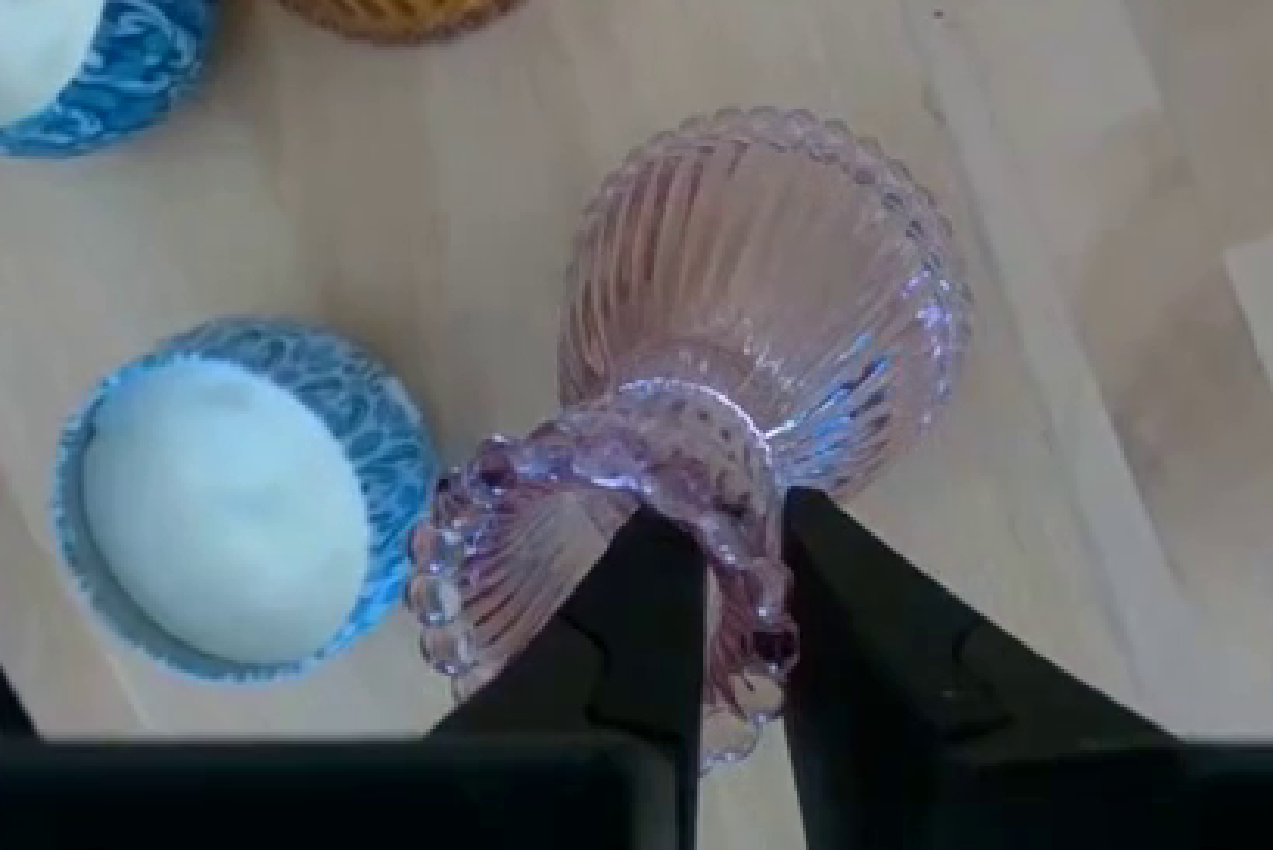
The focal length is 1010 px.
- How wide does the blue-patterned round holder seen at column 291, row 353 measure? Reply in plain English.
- Looks like 6.6 cm.
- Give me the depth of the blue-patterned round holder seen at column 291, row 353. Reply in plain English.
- About 17.0 cm.
